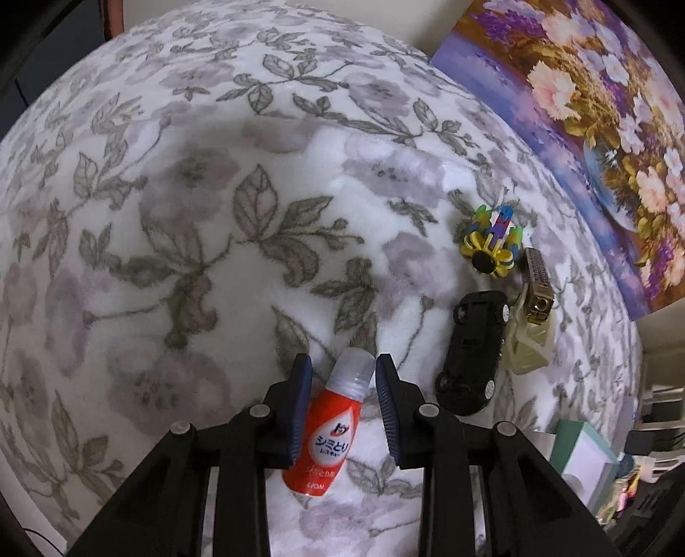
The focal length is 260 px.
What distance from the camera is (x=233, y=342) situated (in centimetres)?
11.7

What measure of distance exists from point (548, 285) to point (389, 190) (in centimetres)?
12.0

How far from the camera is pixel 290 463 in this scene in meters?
0.06

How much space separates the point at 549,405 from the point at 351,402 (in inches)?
7.56

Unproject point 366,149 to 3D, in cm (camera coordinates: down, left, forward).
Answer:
(-9.4, -1.6, 15.2)

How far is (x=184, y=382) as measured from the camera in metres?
0.11

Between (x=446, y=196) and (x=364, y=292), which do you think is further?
(x=446, y=196)

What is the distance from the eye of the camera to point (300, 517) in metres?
0.10

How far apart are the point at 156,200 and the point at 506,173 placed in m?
0.29

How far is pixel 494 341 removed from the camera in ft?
0.40

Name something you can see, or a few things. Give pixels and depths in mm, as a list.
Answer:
- colourful toy flower [492,240]: 138 mm
- floral blanket [214,214]: 127 mm
- small orange-red bottle [329,428]: 104 mm

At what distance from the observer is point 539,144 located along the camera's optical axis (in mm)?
235

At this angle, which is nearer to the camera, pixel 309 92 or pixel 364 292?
pixel 364 292

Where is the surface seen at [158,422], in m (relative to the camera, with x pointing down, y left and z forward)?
(0.064, 0.092, 0.097)

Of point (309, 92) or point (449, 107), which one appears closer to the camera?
point (309, 92)

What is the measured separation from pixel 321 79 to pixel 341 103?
4.0 cm

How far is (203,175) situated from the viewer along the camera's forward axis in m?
0.13

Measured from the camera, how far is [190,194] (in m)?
0.13
